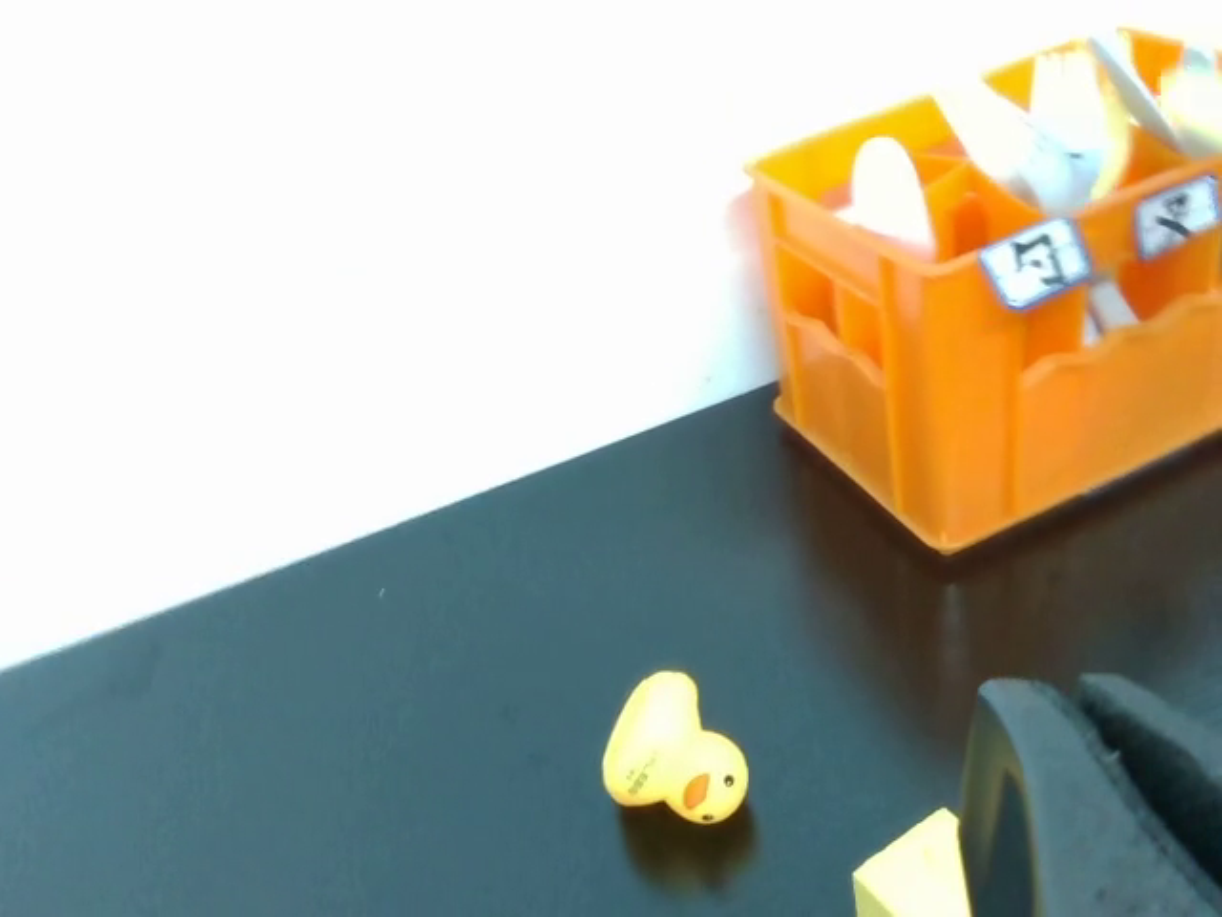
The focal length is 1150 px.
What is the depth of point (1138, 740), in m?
0.096
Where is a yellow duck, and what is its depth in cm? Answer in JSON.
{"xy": [673, 751], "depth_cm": 38.1}
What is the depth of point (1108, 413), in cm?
46.7
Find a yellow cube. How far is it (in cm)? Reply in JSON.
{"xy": [927, 881], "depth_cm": 32.2}
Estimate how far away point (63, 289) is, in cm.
46.7
